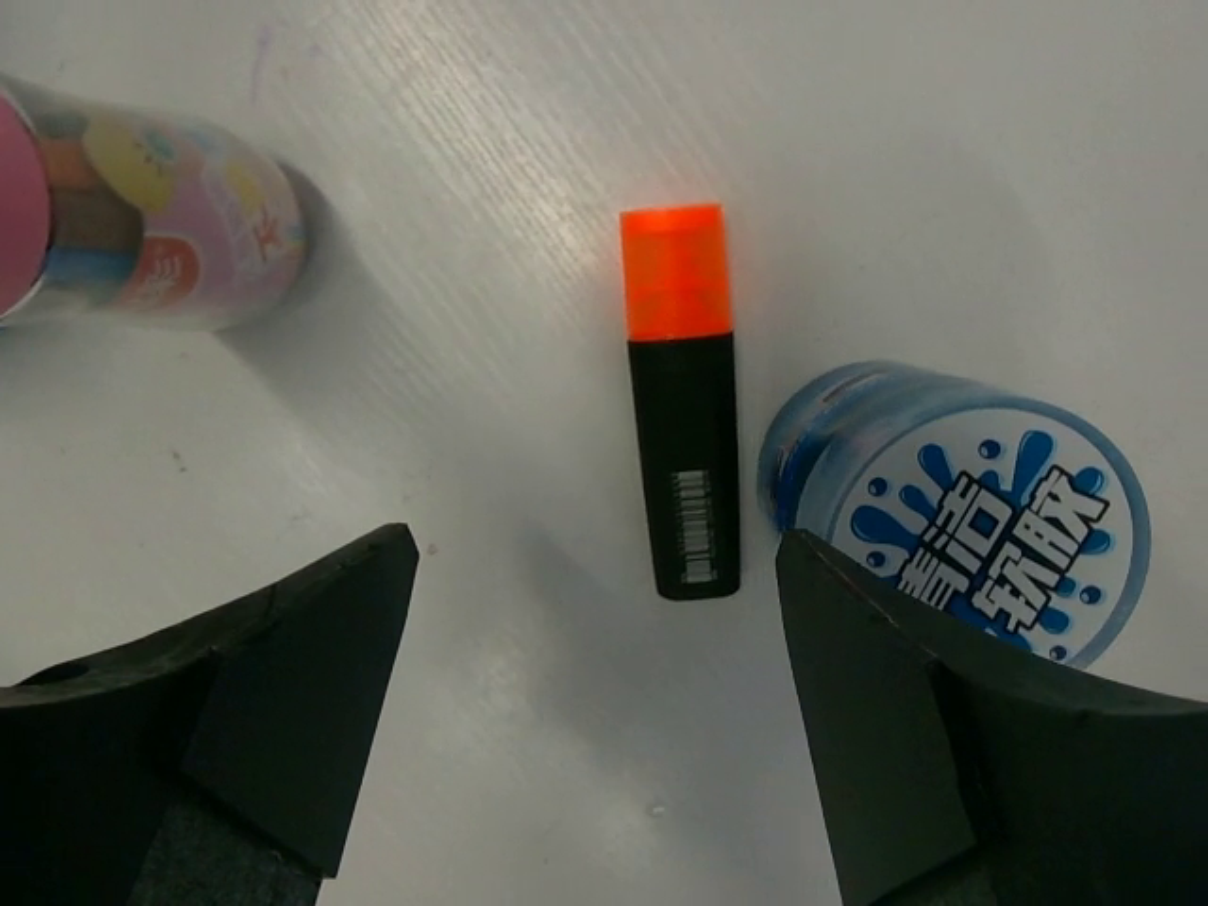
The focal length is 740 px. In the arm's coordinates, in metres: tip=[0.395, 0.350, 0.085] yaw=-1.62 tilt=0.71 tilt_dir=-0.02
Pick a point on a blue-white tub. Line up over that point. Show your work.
Blue-white tub: at (963, 510)
Going straight down, the gripper lands at: (607, 479)
Gap right in the image ≈ 0.071 m
Gap up in the image ≈ 0.009 m, after correcting for the viewing angle (in raw pixels, the point is below the landing spot)
Image right, in the arm's axes = (cos(yaw), sin(yaw)) = (cos(-1.62), sin(-1.62)) = (-0.049, -0.999)
Image up, in the arm's axes = (-sin(yaw), cos(yaw)) = (0.999, -0.049)
Move = gap right × image right + gap up × image up = 0.071 × (-0.049, -0.999) + 0.009 × (0.999, -0.049) = (0.006, -0.071) m
Goal = tip + move = (0.395, 0.350) + (0.006, -0.071) = (0.401, 0.279) m
Length of the move = √(0.006² + (-0.071)²) = 0.071 m
Lined up already (within 0.02 m)? 0.071 ≥ 0.02, so no
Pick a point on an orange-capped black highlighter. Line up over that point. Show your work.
Orange-capped black highlighter: at (682, 425)
Going straight down, the gripper lands at: (607, 479)
Gap right in the image ≈ 0.020 m
Gap up in the image ≈ 0.018 m
Image right, in the arm's axes = (cos(yaw), sin(yaw)) = (cos(-1.62), sin(-1.62)) = (-0.049, -0.999)
Image up, in the arm's axes = (-sin(yaw), cos(yaw)) = (0.999, -0.049)
Move = gap right × image right + gap up × image up = 0.020 × (-0.049, -0.999) + 0.018 × (0.999, -0.049) = (0.017, -0.021) m
Goal = tip + move = (0.395, 0.350) + (0.017, -0.021) = (0.412, 0.329) m
Length of the move = √(0.017² + (-0.021)²) = 0.027 m
Lined up already (within 0.02 m)? 0.027 ≥ 0.02, so no
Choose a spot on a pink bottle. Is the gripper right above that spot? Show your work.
Pink bottle: at (151, 218)
Going straight down, the gripper lands at: (607, 479)
Gap right in the image ≈ -0.081 m
Gap up in the image ≈ 0.063 m
Image right, in the arm's axes = (cos(yaw), sin(yaw)) = (cos(-1.62), sin(-1.62)) = (-0.049, -0.999)
Image up, in the arm's axes = (-sin(yaw), cos(yaw)) = (0.999, -0.049)
Move = gap right × image right + gap up × image up = -0.081 × (-0.049, -0.999) + 0.063 × (0.999, -0.049) = (0.067, 0.078) m
Goal = tip + move = (0.395, 0.350) + (0.067, 0.078) = (0.462, 0.428) m
Length of the move = √(0.067² + 0.078²) = 0.103 m
Lined up (within 0.02 m)? 0.103 ≥ 0.02, so no
